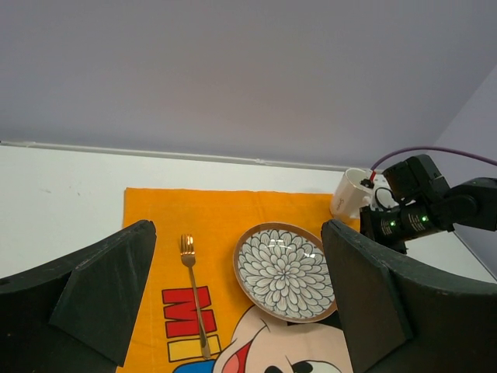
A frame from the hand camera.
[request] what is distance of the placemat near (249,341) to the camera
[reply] About 17.9in
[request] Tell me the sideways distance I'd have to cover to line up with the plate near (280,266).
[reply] Right by 2.5in
